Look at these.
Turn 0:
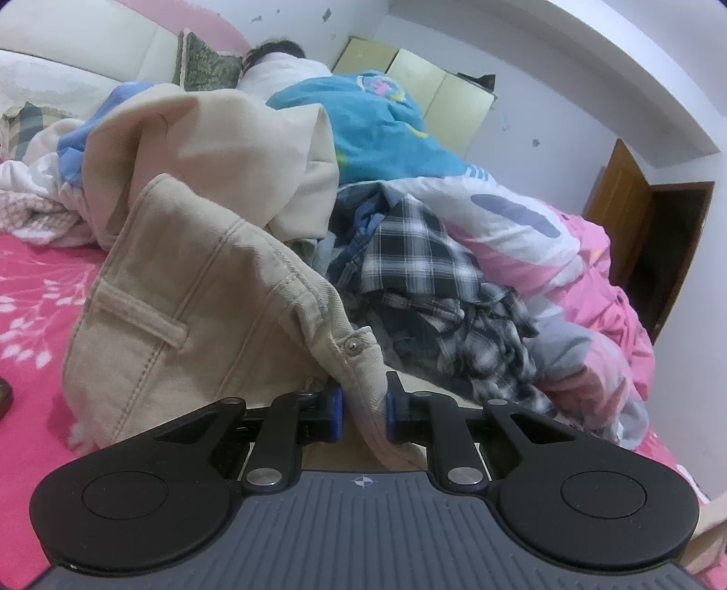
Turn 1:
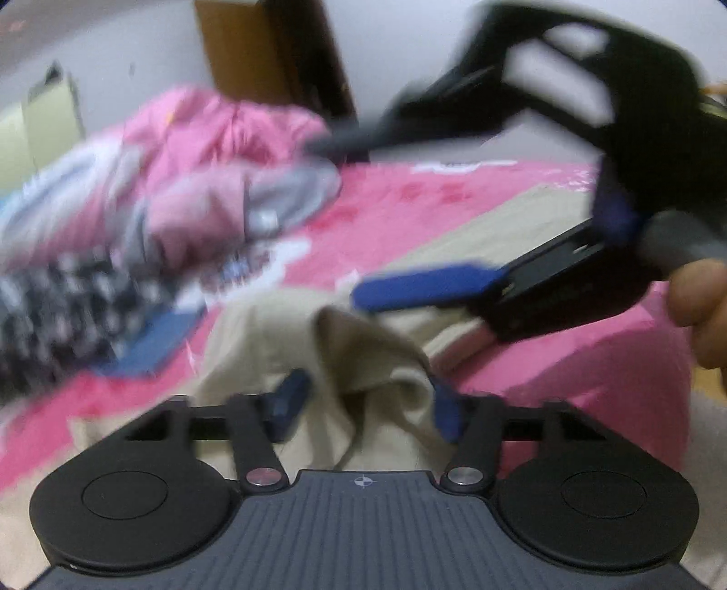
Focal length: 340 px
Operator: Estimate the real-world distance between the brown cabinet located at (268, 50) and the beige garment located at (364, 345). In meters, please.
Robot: 2.905
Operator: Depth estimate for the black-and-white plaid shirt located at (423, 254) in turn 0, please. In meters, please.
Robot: 0.421
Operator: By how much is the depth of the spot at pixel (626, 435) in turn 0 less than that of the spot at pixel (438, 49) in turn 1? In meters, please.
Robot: 0.772
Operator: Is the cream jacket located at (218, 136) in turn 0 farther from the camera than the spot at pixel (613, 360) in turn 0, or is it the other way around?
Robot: spot at pixel (613, 360) in turn 0
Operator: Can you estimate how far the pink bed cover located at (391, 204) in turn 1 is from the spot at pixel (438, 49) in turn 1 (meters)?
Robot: 1.260
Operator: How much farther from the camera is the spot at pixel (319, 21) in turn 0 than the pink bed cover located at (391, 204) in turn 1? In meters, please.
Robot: 0.828
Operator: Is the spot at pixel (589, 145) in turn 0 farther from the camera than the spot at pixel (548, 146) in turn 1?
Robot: yep
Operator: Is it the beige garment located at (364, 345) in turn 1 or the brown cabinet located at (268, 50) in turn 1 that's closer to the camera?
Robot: beige garment
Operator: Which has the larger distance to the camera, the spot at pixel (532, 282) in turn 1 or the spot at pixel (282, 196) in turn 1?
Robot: spot at pixel (282, 196) in turn 1
